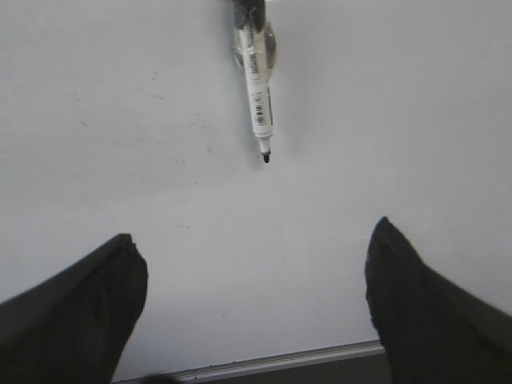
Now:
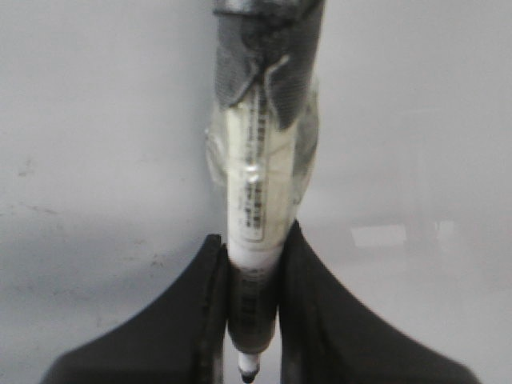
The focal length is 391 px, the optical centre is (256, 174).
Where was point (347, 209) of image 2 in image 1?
[293, 97]
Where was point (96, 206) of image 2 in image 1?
[180, 94]
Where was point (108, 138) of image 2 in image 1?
[188, 61]
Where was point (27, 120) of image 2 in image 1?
[156, 53]
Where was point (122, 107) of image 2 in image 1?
[194, 46]
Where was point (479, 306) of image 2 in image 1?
[371, 160]
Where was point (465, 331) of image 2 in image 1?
[366, 177]
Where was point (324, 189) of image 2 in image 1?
[281, 86]
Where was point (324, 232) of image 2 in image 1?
[283, 110]
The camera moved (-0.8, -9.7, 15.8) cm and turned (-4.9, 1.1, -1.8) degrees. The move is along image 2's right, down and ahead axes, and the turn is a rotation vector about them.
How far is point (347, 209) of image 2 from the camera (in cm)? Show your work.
Match in image 1: (293, 97)
Lens distortion: small
Corrected for the turn = (293, 97) rotated by (4.9, -1.1, 1.8) degrees = (289, 63)
Disparity in y = 63 - 209 = -146 px
Pixels from centre = 63 - 174 = -111 px
Depth = (focal length * move down - pixels from centre * move ahead) / disparity = (391 * (-9.7) - (-111) * 15.8) / (-146) = (-3792.7 - (-1753.8)) / (-146) = -2038.9 / (-146) = 14.0 cm
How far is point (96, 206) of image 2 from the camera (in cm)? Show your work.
Match in image 1: (180, 94)
Lens distortion: small
Corrected for the turn = (180, 94) rotated by (4.9, -1.1, 1.8) degrees = (174, 56)
Disparity in y = 56 - 206 = -150 px
Pixels from centre = 56 - 174 = -118 px
Depth = (focal length * move down - pixels from centre * move ahead) / disparity = (391 * (-9.7) - (-118) * 15.8) / (-150) = (-3792.7 - (-1864.4)) / (-150) = -1928.3 / (-150) = 12.9 cm
